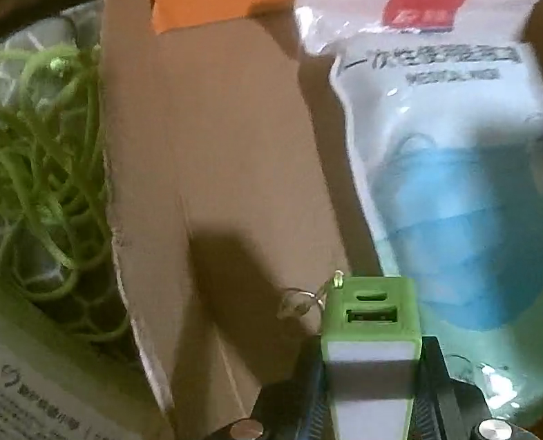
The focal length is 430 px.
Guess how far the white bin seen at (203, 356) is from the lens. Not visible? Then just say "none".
none
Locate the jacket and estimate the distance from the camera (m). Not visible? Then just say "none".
none
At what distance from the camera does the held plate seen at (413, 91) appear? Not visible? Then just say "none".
none
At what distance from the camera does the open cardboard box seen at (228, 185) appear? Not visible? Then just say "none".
The camera is 0.198 m from the open cardboard box seen at (228, 185).
